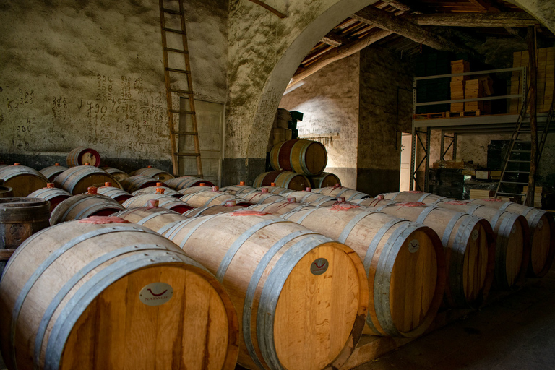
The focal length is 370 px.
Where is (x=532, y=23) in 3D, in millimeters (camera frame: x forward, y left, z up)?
(7805, -5439, 3439)

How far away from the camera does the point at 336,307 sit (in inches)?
74.7

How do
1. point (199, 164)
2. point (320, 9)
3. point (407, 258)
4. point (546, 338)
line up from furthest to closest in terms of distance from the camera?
point (199, 164) → point (320, 9) → point (546, 338) → point (407, 258)

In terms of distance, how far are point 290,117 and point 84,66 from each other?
5561 mm

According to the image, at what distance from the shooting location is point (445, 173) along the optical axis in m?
9.98

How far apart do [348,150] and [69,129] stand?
866cm

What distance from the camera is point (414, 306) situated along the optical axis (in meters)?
2.43

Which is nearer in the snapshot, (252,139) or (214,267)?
(214,267)

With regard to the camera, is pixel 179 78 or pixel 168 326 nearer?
pixel 168 326

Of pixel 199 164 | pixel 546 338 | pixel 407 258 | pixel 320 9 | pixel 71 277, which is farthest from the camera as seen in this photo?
pixel 199 164

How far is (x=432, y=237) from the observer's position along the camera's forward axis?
2441 mm

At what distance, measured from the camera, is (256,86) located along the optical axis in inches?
338

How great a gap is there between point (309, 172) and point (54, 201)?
5439 millimetres

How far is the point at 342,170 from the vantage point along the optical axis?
13000 mm

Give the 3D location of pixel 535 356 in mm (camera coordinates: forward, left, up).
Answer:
(2611, -1835, -1223)

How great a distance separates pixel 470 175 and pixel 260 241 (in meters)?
9.38

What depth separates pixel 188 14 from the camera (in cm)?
888

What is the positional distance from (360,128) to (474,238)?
1026cm

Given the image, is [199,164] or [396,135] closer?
[199,164]

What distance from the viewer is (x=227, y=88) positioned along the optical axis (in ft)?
31.4

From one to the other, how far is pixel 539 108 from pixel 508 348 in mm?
7536

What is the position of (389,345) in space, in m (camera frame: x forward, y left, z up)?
(2.57, -0.79, -1.13)

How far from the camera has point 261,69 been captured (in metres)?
8.44
